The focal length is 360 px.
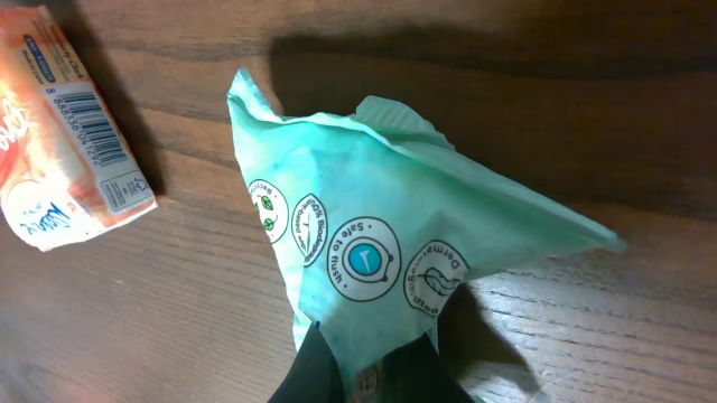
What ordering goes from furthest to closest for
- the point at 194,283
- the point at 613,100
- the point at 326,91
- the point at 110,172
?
the point at 194,283, the point at 110,172, the point at 326,91, the point at 613,100

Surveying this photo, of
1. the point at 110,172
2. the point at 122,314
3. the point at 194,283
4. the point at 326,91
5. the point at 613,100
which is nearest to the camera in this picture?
the point at 613,100

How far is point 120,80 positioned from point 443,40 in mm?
109

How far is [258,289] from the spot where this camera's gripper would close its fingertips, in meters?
0.055

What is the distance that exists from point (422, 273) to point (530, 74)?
4.6 cm

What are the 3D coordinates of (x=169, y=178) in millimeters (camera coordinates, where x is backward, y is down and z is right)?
(-132, -8, -68)

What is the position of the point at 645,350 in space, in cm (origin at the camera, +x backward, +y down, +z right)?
(-8.5, 3.6, 6.9)

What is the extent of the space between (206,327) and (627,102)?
0.556ft

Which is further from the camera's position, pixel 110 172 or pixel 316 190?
pixel 110 172

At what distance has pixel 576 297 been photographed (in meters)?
0.087

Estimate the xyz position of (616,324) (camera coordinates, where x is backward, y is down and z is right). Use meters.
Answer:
(-0.085, 0.029, 0.062)

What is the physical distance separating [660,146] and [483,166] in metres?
0.032

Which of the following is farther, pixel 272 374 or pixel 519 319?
pixel 272 374

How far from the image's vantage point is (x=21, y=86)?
10.8 centimetres

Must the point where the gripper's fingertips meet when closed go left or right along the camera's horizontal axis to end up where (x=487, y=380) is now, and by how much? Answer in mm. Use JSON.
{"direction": "right", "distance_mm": 40}

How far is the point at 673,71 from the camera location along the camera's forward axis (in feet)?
0.208

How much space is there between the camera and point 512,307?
0.312ft

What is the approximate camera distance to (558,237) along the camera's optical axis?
7.8cm

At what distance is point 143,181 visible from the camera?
0.426ft

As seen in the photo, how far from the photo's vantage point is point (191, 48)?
10.5 cm

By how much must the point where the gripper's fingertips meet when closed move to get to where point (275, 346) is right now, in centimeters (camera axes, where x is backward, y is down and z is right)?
(-5.2, 2.5, -3.2)

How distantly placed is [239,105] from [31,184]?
0.263ft

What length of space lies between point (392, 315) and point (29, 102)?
0.123 metres

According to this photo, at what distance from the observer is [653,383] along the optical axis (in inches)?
3.43

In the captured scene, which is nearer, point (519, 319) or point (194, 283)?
point (519, 319)

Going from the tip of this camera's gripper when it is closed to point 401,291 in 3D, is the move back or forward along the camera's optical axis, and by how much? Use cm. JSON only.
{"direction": "back", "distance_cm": 2.1}

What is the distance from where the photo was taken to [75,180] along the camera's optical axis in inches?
4.47
